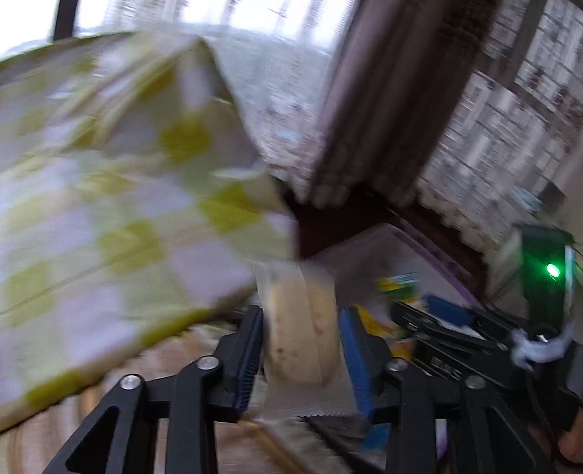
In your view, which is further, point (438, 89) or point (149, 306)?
point (438, 89)

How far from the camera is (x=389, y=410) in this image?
0.203 feet

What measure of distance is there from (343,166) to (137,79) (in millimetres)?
988

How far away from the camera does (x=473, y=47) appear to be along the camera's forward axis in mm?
866

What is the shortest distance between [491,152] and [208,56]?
5.158ft

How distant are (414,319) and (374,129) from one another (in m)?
1.075

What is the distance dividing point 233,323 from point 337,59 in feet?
3.661

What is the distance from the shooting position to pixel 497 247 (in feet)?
4.393

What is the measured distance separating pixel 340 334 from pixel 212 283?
135mm

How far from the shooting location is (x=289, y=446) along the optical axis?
0.115 m

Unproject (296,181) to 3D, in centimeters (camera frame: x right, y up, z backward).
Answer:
(2.5, 26.4, -124.9)

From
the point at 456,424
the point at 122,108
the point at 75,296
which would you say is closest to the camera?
the point at 456,424

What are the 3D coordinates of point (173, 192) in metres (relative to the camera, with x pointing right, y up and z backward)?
(-0.131, 0.050, -0.272)

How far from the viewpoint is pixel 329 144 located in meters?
1.050

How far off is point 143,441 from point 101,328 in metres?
0.143

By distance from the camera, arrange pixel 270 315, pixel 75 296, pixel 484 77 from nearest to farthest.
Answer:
1. pixel 270 315
2. pixel 75 296
3. pixel 484 77

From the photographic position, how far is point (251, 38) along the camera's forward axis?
2.216 feet

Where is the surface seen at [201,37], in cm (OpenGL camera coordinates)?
(-13.1, 28.6, -28.8)

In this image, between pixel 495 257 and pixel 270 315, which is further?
pixel 495 257

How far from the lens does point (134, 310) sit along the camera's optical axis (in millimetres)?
171

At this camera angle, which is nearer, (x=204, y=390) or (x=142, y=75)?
(x=204, y=390)

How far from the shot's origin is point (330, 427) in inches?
6.90

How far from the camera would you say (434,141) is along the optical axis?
4.174 ft
